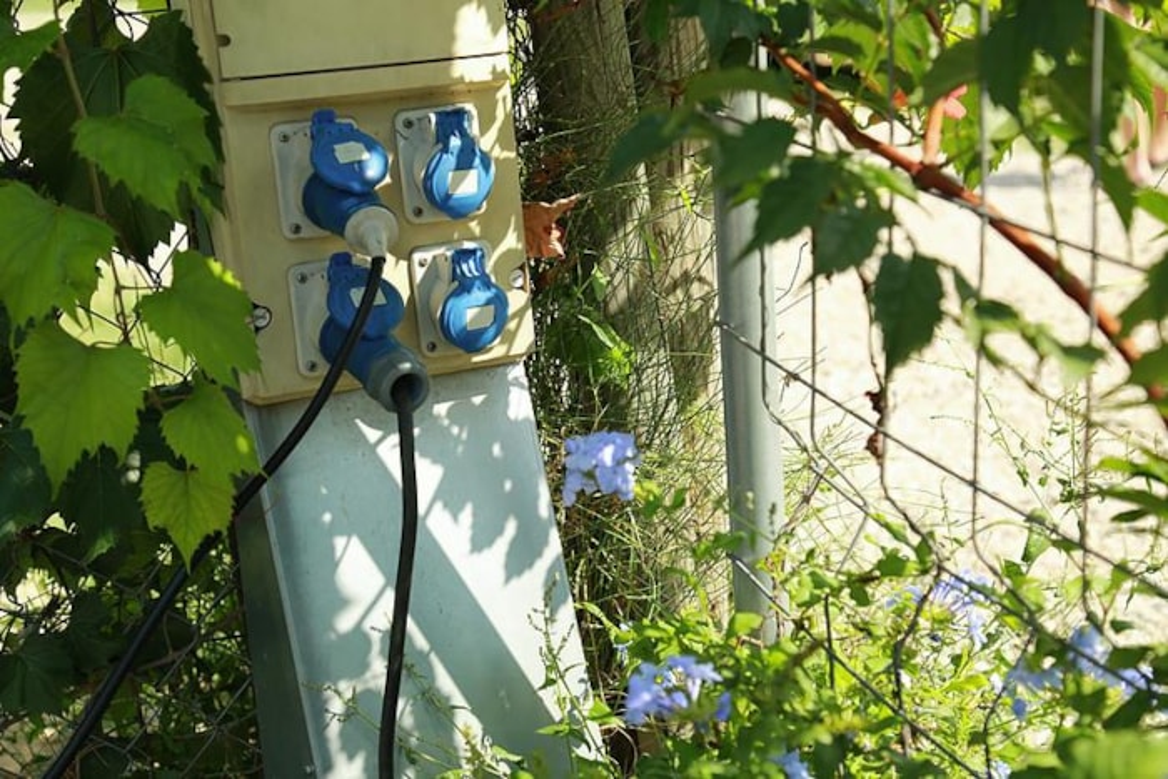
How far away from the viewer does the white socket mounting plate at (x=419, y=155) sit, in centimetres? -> 171.8 cm
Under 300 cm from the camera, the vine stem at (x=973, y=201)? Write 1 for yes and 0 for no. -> 1
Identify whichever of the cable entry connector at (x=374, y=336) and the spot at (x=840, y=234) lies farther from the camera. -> the cable entry connector at (x=374, y=336)
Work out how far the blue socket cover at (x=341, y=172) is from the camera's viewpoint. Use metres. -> 1.653 m
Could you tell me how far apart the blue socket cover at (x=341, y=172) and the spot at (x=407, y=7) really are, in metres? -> 0.137 m
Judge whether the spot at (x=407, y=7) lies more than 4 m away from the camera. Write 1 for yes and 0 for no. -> 0
